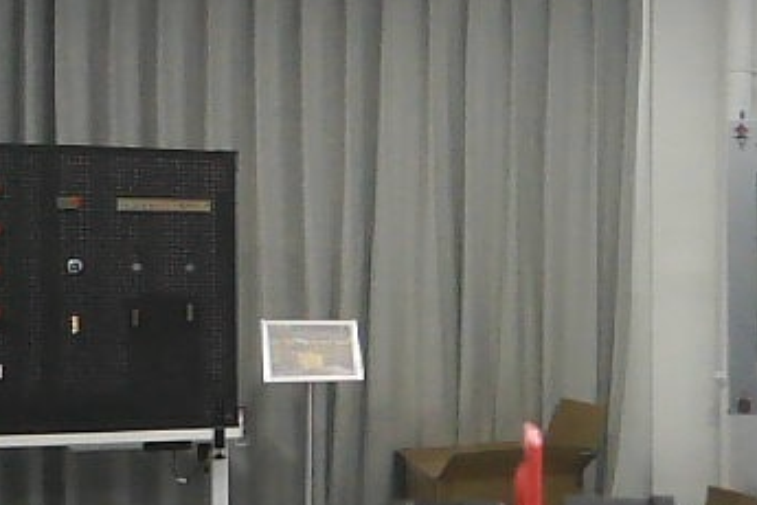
How long do you think the framed sign at pixel (x=303, y=350) is? Tell me briefly.
0.9 ft or so.

camera to the black pegboard distance pls
Tell me briefly.
Looks like 9.4 ft.

The framed sign at pixel (x=303, y=350) is how far from the camera? Tell me briefly.
Approximately 10.6 ft.

